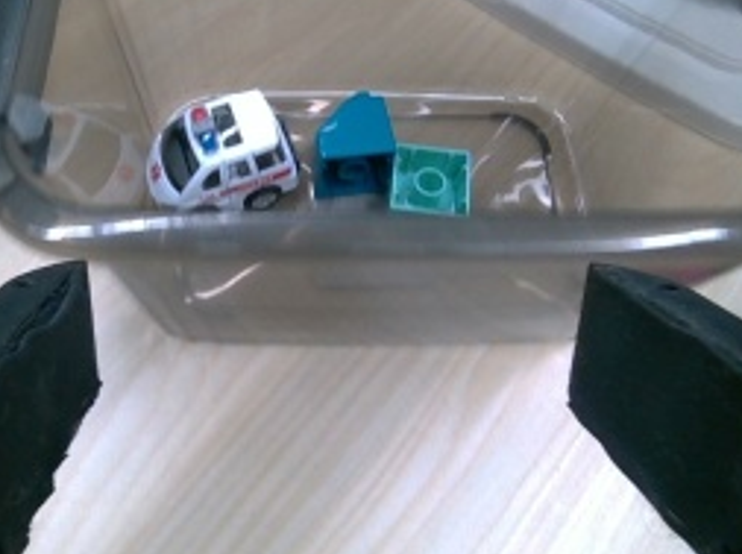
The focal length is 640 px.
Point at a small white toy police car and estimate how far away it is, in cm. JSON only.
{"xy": [221, 156], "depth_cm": 25.3}
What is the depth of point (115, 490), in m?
0.240
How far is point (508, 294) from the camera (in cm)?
22.5
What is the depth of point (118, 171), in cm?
25.2
